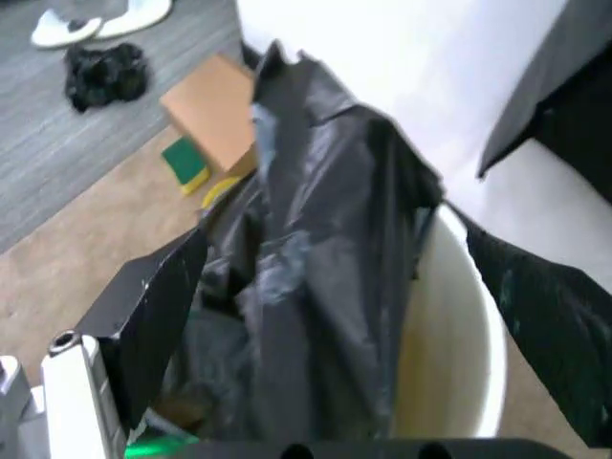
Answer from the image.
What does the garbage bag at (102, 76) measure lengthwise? Physically, the garbage bag at (102, 76) is about 218 mm in length.
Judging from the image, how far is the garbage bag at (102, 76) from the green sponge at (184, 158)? The distance of the garbage bag at (102, 76) from the green sponge at (184, 158) is about 358 mm.
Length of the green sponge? From one end to the other, the green sponge is roughly 115 mm.
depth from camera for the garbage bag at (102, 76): The garbage bag at (102, 76) has a depth from the camera of 841 mm.
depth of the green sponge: The photo places the green sponge at a depth of 711 mm.
